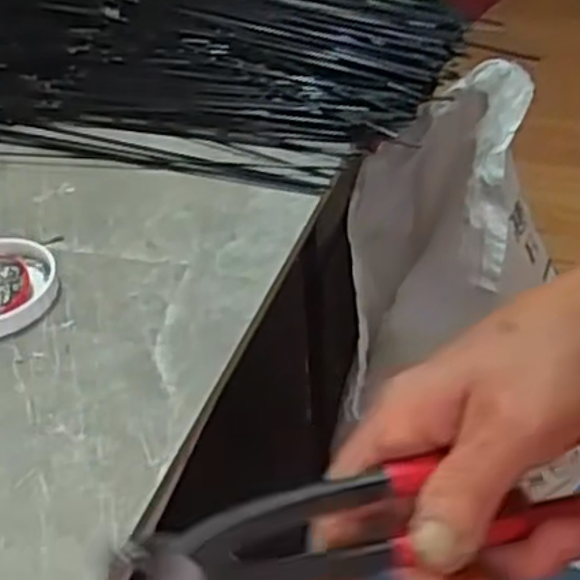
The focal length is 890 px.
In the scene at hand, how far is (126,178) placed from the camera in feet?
2.32

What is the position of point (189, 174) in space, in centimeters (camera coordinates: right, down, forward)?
(-8.0, -9.2, 69.6)

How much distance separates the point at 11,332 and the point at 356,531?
0.32 m

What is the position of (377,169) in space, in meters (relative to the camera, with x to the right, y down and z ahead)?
(0.092, -0.127, 0.944)

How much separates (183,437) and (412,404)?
200 mm

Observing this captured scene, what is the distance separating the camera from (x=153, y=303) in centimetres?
58.0

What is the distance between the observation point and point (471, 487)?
0.30m

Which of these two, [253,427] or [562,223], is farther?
[562,223]

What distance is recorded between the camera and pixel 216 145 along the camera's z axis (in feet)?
2.40

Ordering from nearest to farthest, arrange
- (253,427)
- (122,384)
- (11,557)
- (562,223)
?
(11,557) → (122,384) → (253,427) → (562,223)

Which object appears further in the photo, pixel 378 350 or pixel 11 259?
pixel 378 350

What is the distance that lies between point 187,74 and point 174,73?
12mm

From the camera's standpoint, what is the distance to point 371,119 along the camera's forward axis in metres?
0.72

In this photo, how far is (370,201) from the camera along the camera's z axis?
972 mm

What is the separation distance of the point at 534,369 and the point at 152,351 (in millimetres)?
287

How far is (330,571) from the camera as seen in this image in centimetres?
31.4

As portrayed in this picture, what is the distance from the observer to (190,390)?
1.680 feet

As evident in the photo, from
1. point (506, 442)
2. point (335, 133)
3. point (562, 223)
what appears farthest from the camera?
point (562, 223)

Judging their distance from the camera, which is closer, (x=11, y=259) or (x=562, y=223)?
(x=11, y=259)

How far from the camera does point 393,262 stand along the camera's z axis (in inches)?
41.91

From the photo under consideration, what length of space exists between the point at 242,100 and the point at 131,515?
0.42 m

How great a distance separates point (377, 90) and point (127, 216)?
0.24 m

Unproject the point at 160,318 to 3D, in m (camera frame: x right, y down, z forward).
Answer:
(-0.083, 0.018, 0.567)
